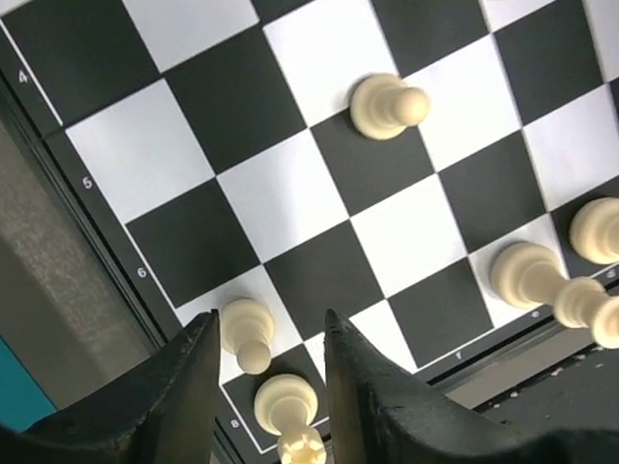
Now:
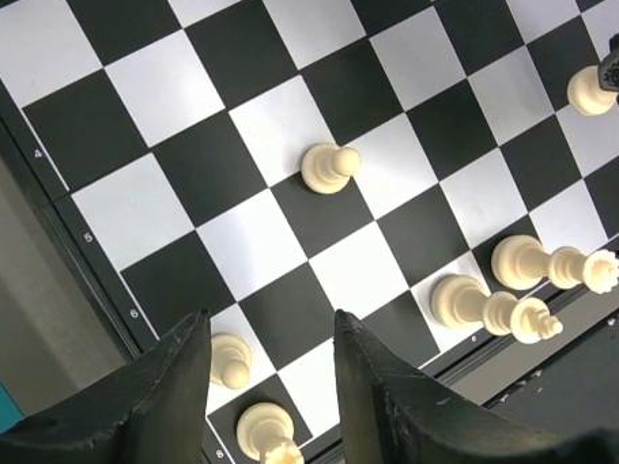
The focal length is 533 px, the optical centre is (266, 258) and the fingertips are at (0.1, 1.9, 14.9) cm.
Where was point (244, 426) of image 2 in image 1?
[262, 401]
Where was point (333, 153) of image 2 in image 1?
[394, 91]
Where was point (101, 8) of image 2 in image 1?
out of view
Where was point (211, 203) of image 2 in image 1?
[236, 145]
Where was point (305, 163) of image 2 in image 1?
[356, 99]
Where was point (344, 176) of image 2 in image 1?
[404, 123]
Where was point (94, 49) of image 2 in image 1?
out of view
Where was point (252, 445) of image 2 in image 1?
[270, 422]
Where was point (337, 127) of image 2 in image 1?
[401, 51]
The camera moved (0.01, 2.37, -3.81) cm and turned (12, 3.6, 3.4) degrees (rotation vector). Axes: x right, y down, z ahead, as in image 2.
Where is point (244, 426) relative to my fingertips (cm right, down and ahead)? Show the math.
Same point in image 1: (262, 401)
Lens distortion: small
With the camera's turn undone = (262, 401) rotated by (-12, -3.6, -3.4) degrees = (239, 531)
Parallax in y = 531 - 426 = 105 px
Pixels from centre = 531 - 258 = 273 px
Depth = (focal length * move down - pixels from centre * move ahead) / parallax = (533 * 2.37 - 273 * (-3.81)) / 105 = (1263.21 - (-1040.13)) / 105 = 2303.34 / 105 = 21.9 cm
Right of the camera = (x - centre x) * depth / focal length = (244 - 266) * 21.9 / 533 = -0.9 cm
Down from the camera = (y - centre y) * depth / focal length = (426 - 258) * 21.9 / 533 = 6.9 cm
Offset = (right, down, depth) - fingertips = (-0.9, 6.9, 21.9) - (0.1, 1.9, 14.9) = (-1.0, 5.0, 7.0) cm
Would the fingertips close on that exact spot? no
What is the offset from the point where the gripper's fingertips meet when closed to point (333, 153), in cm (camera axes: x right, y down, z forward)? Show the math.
Same point in image 1: (394, 91)
Lens distortion: small
With the camera's turn undone = (394, 91) rotated by (-12, -3.6, -3.4) degrees = (348, 203)
Parallax in y = 203 - 153 = 50 px
Pixels from centre = 203 - 258 = -55 px
Depth = (focal length * move down - pixels from centre * move ahead) / parallax = (533 * 2.37 - (-55) * (-3.81)) / 50 = (1263.21 - 209.55) / 50 = 1053.66 / 50 = 21.1 cm
Right of the camera = (x - centre x) * depth / focal length = (333 - 266) * 21.1 / 533 = 2.7 cm
Down from the camera = (y - centre y) * depth / focal length = (153 - 258) * 21.1 / 533 = -4.2 cm
Offset = (right, down, depth) - fingertips = (2.7, -4.2, 21.1) - (0.1, 1.9, 14.9) = (2.6, -6.1, 6.2) cm
Would the fingertips close on that exact spot? no
